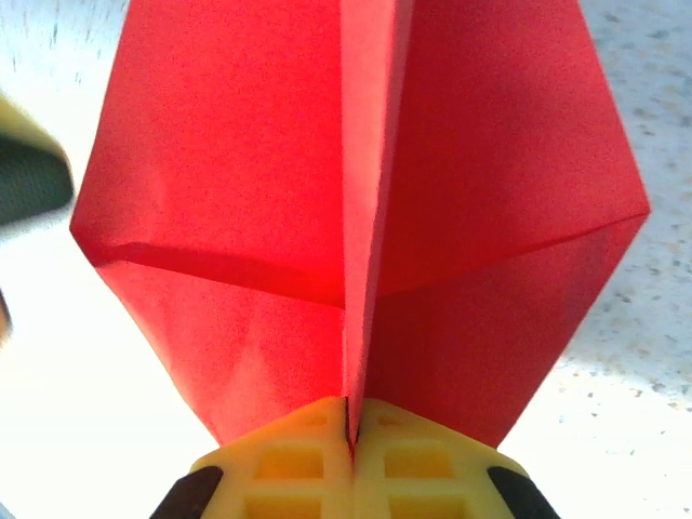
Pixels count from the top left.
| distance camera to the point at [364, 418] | 7.9 centimeters |
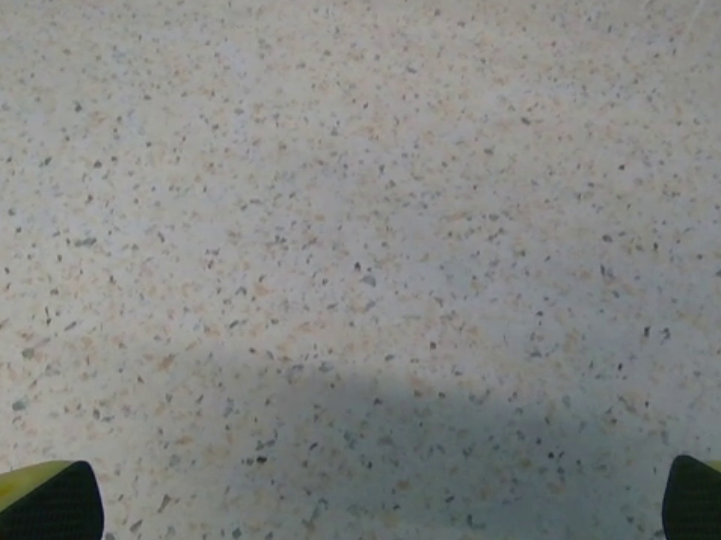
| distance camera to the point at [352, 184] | 23.0 centimeters |
